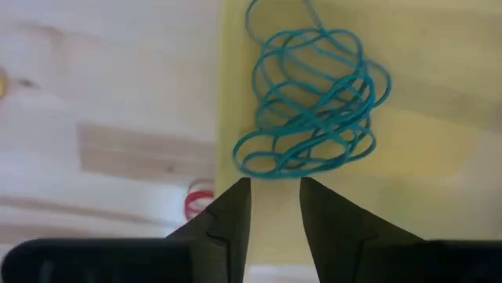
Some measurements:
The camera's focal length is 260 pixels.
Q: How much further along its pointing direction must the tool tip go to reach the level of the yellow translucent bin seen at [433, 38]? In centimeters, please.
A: 5.6 cm
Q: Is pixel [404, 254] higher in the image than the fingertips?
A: no
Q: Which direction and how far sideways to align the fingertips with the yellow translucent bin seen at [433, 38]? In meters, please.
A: 0.090 m right
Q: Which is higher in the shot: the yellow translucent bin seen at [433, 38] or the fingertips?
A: the yellow translucent bin seen at [433, 38]
